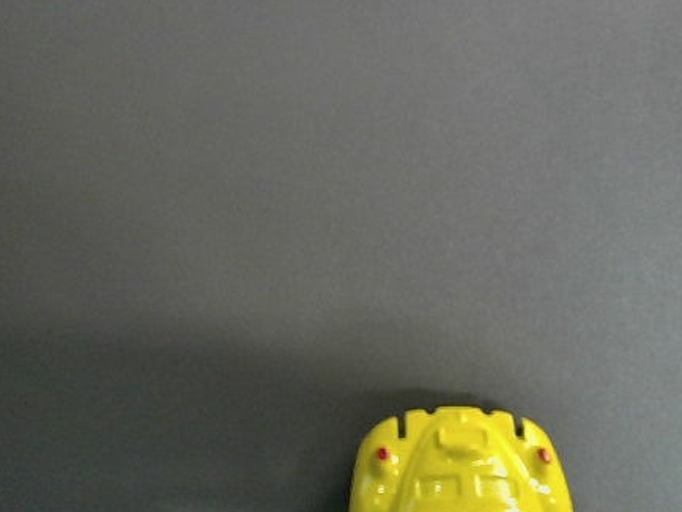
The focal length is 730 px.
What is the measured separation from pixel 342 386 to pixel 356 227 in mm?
35

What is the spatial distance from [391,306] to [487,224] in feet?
0.090

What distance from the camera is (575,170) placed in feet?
0.502

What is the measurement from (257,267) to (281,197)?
0.016m

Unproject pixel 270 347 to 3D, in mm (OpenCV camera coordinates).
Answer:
(-15, 20, 161)

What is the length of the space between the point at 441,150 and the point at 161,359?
7.5cm

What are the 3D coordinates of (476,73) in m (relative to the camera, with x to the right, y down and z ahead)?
(0.028, -0.038, 0.151)

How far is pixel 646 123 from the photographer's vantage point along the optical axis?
15.1cm

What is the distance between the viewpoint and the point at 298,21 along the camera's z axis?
0.150 m

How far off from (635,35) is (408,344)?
3.22 inches

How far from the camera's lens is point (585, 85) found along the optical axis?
150mm

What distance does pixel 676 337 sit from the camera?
0.158 m

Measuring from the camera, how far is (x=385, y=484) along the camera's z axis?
0.143 meters

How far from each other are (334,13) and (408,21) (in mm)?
15

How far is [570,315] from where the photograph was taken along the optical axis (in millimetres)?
158

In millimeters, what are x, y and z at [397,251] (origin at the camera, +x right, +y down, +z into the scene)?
(12, -1, 157)

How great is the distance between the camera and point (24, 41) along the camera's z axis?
152 millimetres

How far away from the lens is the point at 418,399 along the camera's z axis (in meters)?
0.161
